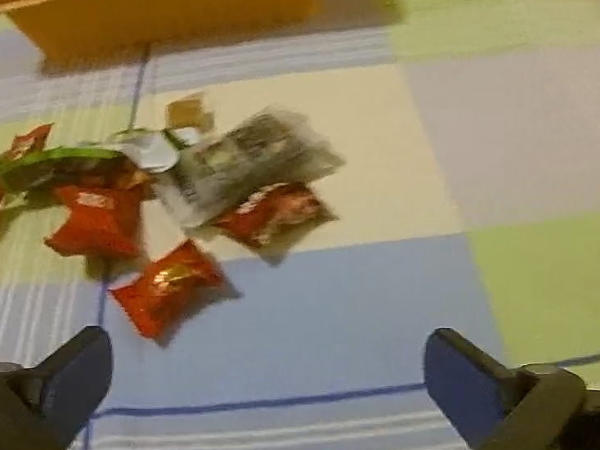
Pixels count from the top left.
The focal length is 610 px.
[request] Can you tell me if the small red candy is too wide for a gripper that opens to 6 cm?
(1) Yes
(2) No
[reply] (2)
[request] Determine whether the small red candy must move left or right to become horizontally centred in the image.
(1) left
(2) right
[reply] (2)
